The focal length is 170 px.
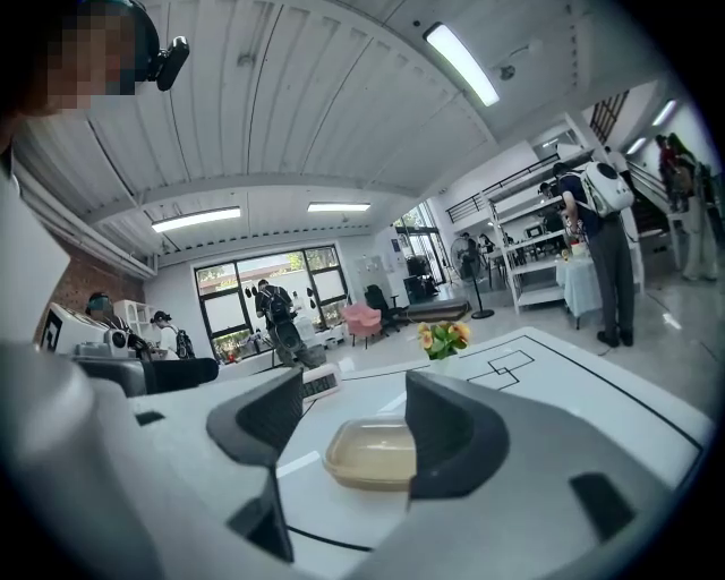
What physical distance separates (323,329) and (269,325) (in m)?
1.766

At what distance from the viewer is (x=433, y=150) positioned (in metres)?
2.161

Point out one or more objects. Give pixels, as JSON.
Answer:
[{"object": "tray", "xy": [373, 453]}]

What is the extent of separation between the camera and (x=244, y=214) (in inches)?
98.07

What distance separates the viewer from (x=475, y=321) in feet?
7.812

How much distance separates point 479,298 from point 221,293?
5.048 meters

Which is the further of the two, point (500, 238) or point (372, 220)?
point (372, 220)

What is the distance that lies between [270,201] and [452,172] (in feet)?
10.946

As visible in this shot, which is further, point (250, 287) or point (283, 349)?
point (250, 287)

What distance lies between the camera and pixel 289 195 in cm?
247.7

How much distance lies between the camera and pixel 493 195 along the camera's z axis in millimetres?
1992

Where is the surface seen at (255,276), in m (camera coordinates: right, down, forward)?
(-2.264, -0.298, 3.559)

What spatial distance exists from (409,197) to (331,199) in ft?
5.436

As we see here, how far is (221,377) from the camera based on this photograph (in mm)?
2661

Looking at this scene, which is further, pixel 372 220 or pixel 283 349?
pixel 372 220

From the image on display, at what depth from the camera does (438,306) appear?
321.0 cm

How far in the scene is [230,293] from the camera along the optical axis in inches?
129.49

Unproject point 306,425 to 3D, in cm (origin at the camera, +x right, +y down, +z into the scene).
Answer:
(-11.5, 31.8, 33.4)
